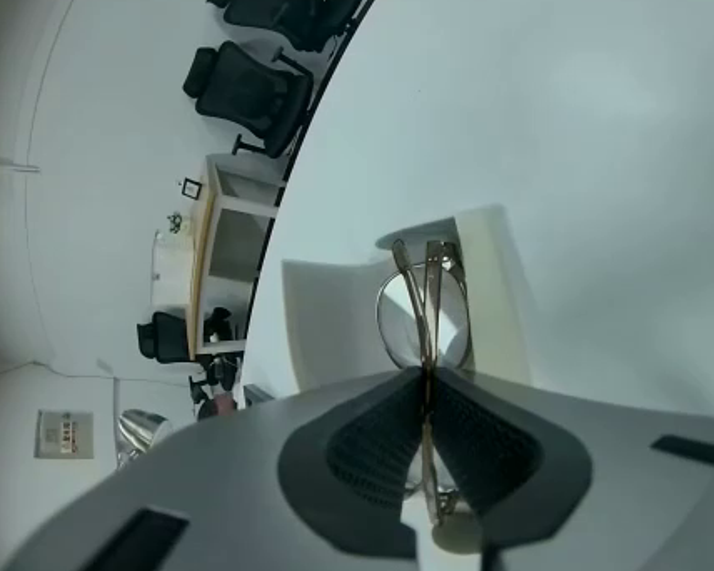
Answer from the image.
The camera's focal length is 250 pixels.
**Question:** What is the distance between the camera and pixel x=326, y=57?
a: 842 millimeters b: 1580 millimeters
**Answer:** b

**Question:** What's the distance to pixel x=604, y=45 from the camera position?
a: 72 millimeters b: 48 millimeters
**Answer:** b

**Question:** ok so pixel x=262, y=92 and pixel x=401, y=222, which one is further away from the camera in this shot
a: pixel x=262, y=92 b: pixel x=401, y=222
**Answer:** a

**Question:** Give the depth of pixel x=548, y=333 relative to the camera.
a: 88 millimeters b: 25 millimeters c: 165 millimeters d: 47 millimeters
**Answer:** a

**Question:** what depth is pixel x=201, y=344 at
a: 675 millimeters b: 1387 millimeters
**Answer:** b

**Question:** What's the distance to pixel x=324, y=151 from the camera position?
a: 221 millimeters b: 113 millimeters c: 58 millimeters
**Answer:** a

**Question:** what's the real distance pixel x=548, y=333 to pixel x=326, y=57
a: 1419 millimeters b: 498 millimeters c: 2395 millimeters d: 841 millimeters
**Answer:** c

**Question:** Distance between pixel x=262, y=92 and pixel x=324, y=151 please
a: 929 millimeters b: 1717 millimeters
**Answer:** b

